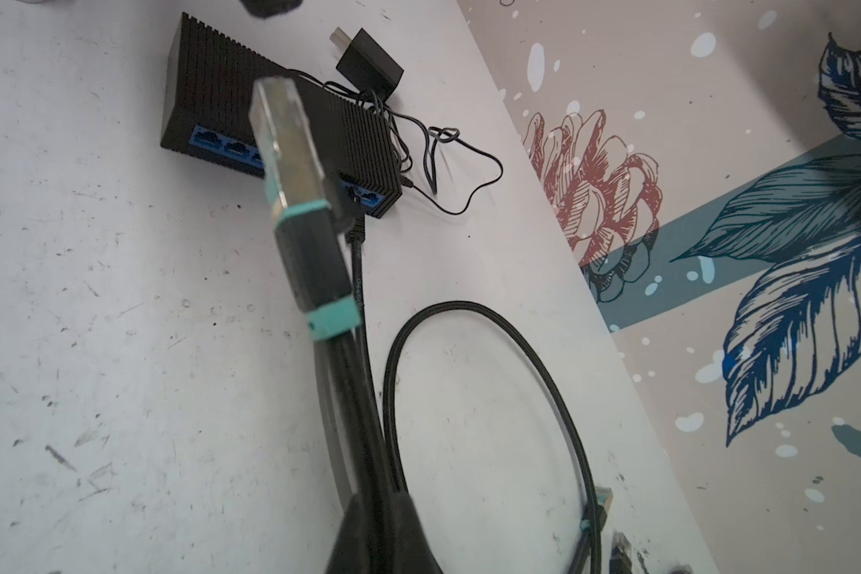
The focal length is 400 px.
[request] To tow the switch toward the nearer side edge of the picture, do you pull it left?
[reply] Yes.
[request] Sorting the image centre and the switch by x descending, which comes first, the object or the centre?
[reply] The centre.
